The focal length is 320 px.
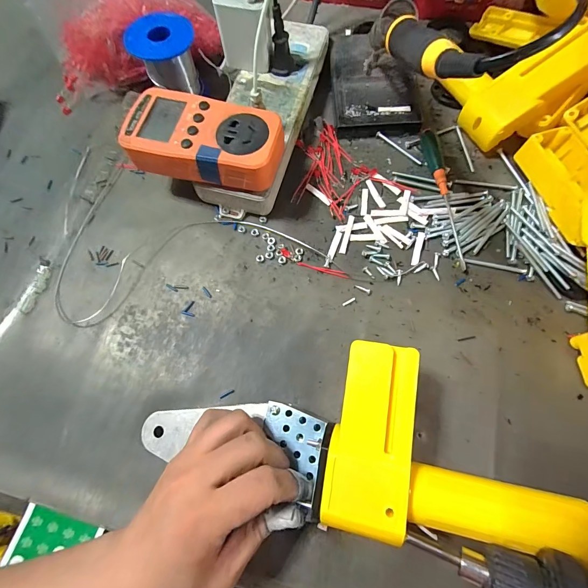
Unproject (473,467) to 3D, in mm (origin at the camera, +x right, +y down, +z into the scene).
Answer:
(130, 126, 231)

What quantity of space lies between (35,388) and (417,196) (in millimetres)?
376

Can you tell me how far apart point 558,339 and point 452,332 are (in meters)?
0.085

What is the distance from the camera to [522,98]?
0.285 meters

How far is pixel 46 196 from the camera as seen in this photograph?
0.320 meters

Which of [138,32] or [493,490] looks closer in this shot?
[493,490]

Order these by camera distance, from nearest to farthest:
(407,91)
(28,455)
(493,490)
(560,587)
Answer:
(560,587) < (493,490) < (28,455) < (407,91)

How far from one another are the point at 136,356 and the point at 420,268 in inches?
10.09

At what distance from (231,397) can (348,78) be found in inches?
13.44

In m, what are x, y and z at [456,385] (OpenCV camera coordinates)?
(0.128, 0.072, 0.250)

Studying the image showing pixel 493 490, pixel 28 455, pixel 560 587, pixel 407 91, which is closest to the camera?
pixel 560 587

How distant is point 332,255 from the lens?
0.288m

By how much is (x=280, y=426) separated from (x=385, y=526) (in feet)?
0.274

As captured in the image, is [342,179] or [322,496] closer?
[322,496]

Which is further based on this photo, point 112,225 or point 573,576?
point 112,225

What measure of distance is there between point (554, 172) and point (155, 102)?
1.180 ft

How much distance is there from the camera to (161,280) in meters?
0.287

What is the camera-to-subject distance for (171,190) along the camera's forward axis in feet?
1.036

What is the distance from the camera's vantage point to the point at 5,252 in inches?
11.87

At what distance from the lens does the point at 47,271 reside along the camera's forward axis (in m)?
0.290

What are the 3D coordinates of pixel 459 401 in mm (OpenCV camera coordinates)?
(128, 84, 246)

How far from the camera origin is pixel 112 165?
0.327m

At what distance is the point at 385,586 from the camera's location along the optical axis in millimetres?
212
